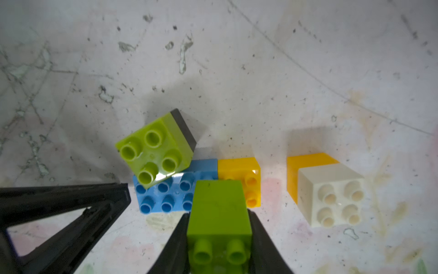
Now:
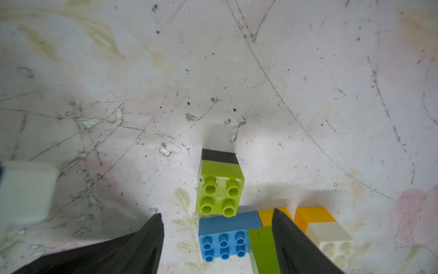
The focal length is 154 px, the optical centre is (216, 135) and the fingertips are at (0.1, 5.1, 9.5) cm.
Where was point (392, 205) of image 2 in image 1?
[428, 142]
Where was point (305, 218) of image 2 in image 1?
[296, 166]
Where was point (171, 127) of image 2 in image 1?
[106, 64]
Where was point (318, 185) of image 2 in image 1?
[309, 122]
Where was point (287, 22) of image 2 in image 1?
out of view
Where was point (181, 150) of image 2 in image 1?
[123, 93]
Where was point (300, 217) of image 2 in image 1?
[291, 167]
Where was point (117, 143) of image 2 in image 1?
[52, 94]
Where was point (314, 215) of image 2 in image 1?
[307, 161]
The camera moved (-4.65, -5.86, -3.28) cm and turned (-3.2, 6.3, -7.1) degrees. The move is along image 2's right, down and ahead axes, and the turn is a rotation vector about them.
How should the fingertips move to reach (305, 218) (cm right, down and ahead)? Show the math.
Match in image 1: (296, 166)
Lens distortion: small
Without the rotation = (296, 166) rotated by (3.2, -6.3, 7.1) degrees = (271, 164)
Shift in y = 164 - 218 = -54 px
Pixels from centre = 164 - 135 = 29 px
Depth = (focal length * move down - pixels from centre * move ahead) / shift = (154 * (-5.86) - 29 * (-3.28)) / (-54) = (-902.44 - (-95.12)) / (-54) = -807.32 / (-54) = 15.0 cm
Right of the camera: about 8.7 cm
Down from the camera: about 7.6 cm
Offset = (right, down, depth) - fingertips = (8.7, 7.6, 15.0) - (0.1, 5.1, 9.5) = (8.6, 2.5, 5.5) cm
Is that point where the fingertips would close? no
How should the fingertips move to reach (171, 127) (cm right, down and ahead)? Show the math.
Match in image 1: (106, 64)
Lens distortion: small
Without the rotation = (106, 64) rotated by (3.2, -6.3, 7.1) degrees = (86, 30)
Shift in y = 30 - 127 = -97 px
Pixels from centre = 30 - 135 = -105 px
Depth = (focal length * move down - pixels from centre * move ahead) / shift = (154 * (-5.86) - (-105) * (-3.28)) / (-97) = (-902.44 - 344.4) / (-97) = -1246.84 / (-97) = 12.9 cm
Right of the camera = (x - centre x) * depth / focal length = (171 - 216) * 12.9 / 154 = -3.8 cm
Down from the camera = (y - centre y) * depth / focal length = (127 - 135) * 12.9 / 154 = -0.7 cm
Offset = (right, down, depth) - fingertips = (-3.8, -0.7, 12.9) - (0.1, 5.1, 9.5) = (-3.9, -5.8, 3.4) cm
Is that point where the fingertips would close? no
